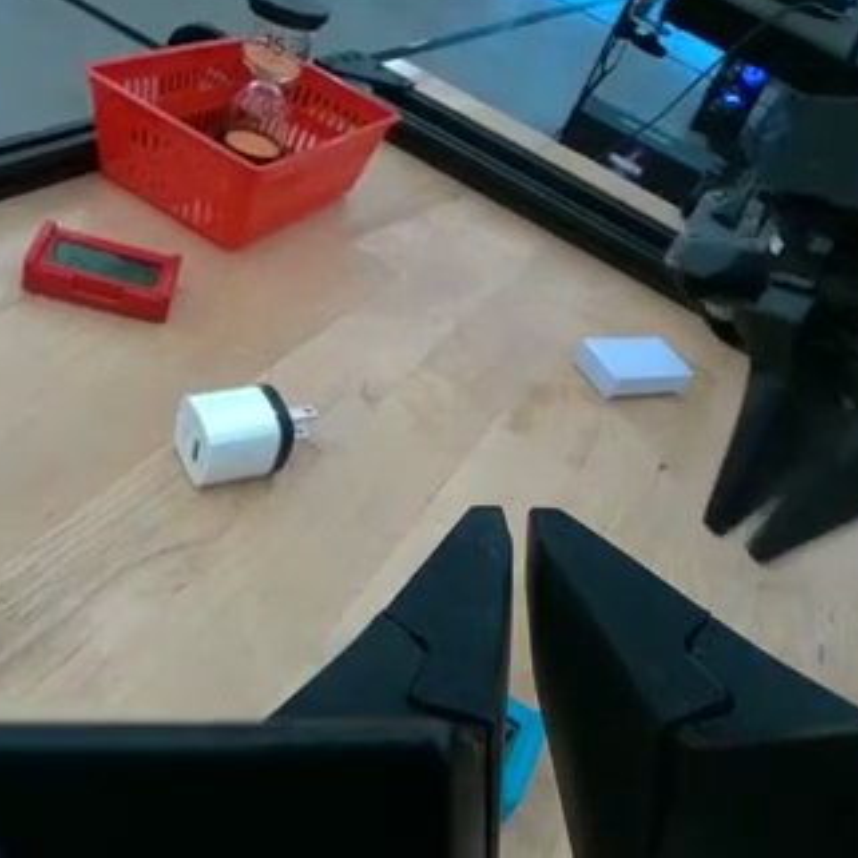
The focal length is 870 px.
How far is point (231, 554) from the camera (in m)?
0.300
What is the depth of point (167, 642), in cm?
26.5
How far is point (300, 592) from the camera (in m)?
0.298
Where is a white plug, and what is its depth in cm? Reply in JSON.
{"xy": [241, 429], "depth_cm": 30.9}
